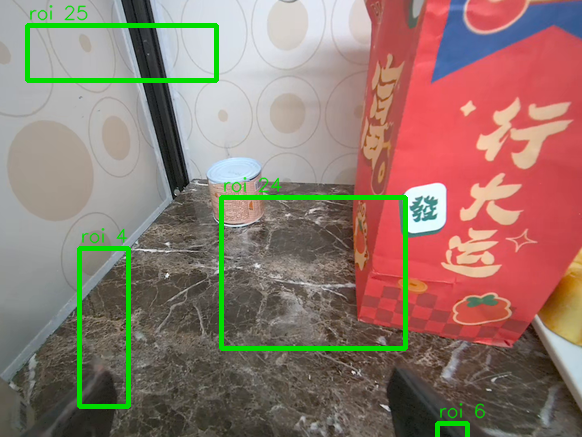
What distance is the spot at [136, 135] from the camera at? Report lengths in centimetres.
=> Close to 42.3 cm.
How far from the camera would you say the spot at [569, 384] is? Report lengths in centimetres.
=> The depth is 20.2 cm.
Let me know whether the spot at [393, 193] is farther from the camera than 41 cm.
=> No
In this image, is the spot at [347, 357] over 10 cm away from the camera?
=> Yes
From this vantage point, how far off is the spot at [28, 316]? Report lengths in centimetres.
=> That's 25.6 cm.
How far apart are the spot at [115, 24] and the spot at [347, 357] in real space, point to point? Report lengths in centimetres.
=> About 48.8 cm apart.
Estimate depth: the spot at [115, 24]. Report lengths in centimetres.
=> It's roughly 37.1 cm from the lens.
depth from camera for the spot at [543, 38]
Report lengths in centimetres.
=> Around 14.5 cm.
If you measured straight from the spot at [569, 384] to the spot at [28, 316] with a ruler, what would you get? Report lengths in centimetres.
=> About 46.3 cm apart.
